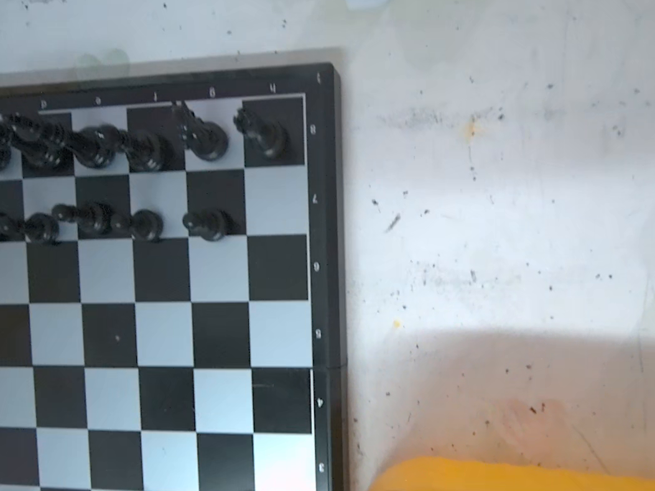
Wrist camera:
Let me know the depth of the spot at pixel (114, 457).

That's 24.1 cm.

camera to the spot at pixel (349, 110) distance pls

23.2 cm from the camera.

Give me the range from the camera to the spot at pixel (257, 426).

Looks like 22.0 cm.

